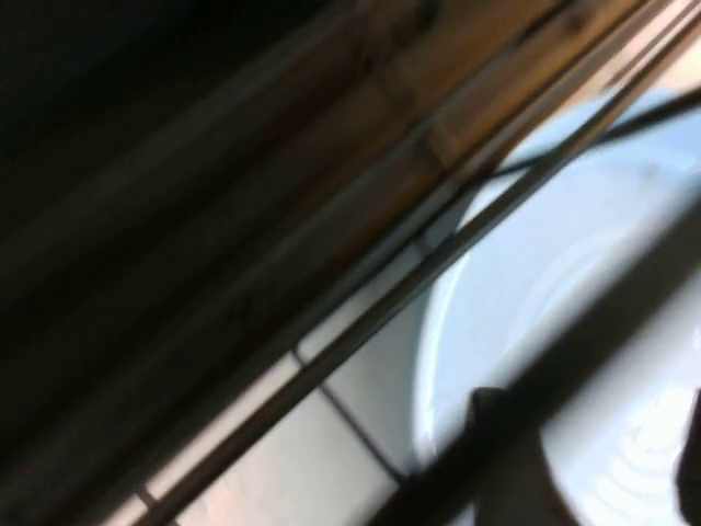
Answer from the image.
camera-nearest of the spot at pixel (508, 435) and the spot at pixel (22, 352)	the spot at pixel (508, 435)
the spot at pixel (478, 491) depth (from camera)	3 in
point-to-point distance the spot at pixel (261, 476)–the spot at pixel (409, 433)	2 in
depth reading for the spot at pixel (261, 476)	8 in
3D dist the spot at pixel (366, 482) to the spot at pixel (300, 466)	1 in
distance camera to the spot at pixel (300, 466)	8 in
